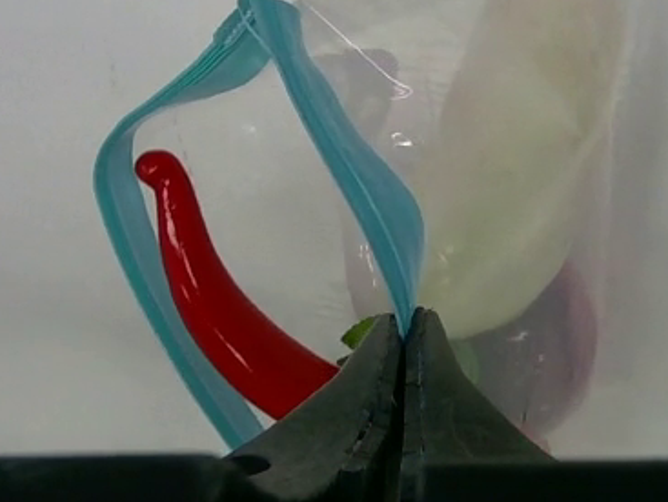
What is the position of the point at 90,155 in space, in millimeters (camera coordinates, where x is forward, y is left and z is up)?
(393, 125, 50)

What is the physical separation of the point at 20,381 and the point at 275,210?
0.210 m

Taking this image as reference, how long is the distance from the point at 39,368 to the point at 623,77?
14.07 inches

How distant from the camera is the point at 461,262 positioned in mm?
265

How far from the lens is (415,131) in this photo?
292 millimetres

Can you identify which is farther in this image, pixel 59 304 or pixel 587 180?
pixel 59 304

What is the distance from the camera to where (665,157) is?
0.860ft

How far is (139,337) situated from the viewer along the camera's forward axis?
0.402 m

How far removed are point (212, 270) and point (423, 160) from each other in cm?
13.1

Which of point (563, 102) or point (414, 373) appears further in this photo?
point (563, 102)

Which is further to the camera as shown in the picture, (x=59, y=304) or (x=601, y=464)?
(x=59, y=304)

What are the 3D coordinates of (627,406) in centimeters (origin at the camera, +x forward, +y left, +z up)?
(28.8, -12.2, -6.5)

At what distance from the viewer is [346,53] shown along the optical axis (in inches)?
12.07

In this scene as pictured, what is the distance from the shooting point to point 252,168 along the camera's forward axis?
0.348 meters

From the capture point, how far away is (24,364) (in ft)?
1.465

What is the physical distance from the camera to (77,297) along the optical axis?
0.417 m

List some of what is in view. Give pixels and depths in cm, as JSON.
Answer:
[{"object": "white radish", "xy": [514, 159], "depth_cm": 27.4}, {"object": "dark purple ball", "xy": [556, 341], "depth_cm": 29.4}, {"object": "red chili", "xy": [213, 290], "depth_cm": 17.9}]

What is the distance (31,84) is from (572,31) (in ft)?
0.936
